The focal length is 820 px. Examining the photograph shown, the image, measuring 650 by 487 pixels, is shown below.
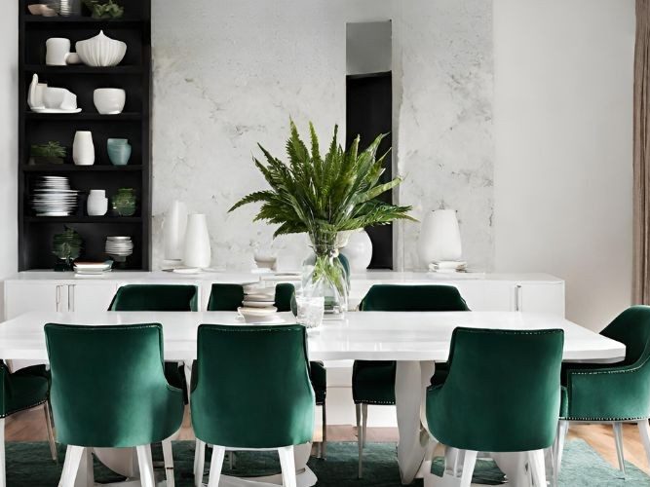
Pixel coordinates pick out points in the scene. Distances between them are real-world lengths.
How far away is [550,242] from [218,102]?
8.05ft

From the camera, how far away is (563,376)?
3447 millimetres

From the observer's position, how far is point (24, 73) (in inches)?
215

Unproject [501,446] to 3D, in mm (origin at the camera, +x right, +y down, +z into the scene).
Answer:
(579, 670, 2736)

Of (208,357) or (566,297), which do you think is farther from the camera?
(566,297)

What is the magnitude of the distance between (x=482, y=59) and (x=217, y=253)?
88.0 inches

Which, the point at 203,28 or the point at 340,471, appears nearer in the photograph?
the point at 340,471

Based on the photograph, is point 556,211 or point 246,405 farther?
point 556,211

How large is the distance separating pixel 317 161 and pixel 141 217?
264 centimetres

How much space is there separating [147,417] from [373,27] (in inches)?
143

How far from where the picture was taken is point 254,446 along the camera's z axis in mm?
2708

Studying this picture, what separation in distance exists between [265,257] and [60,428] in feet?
8.81

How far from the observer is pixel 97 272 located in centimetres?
524

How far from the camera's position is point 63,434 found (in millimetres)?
2744

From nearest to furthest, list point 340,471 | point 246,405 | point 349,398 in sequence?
point 246,405 → point 340,471 → point 349,398

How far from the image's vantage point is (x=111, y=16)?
17.9 feet

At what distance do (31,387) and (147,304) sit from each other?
3.25ft

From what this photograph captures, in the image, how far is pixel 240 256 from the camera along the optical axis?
5.62 m

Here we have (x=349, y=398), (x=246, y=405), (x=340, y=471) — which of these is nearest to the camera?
(x=246, y=405)

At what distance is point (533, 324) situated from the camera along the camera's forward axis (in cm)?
356

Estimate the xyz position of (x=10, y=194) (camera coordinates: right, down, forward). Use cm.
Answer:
(-210, -33, 535)

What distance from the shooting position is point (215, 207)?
5.61 meters

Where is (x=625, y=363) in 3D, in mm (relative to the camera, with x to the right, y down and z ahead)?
(1300, 522, 3637)
